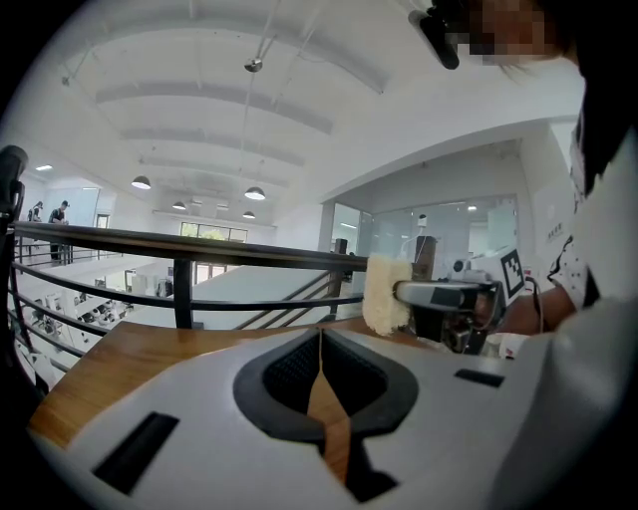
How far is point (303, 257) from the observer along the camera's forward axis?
1.987 ft

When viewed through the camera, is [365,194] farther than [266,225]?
No

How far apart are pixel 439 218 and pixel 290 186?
4.81 m

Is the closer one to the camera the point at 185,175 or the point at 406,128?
the point at 406,128

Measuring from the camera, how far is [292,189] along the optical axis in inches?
197.28

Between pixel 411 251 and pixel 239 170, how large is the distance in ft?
18.85

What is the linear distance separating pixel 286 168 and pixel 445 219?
4.52 meters

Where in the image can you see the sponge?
(379,294)

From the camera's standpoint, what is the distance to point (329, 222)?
366.1cm

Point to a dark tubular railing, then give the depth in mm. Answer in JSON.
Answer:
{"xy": [179, 248], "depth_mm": 386}

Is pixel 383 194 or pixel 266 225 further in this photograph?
pixel 266 225

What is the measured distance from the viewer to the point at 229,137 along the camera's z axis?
119.67 inches

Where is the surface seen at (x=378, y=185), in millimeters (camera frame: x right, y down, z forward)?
(1735, -1983, 3893)

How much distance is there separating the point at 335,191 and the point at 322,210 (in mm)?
822

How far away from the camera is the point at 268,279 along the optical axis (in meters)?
2.09

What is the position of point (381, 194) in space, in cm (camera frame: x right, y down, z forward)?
(179.4, -170.2, 387.4)

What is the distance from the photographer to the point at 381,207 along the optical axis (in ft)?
12.96

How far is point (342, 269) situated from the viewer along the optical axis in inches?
28.47

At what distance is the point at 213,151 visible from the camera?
10.935 ft
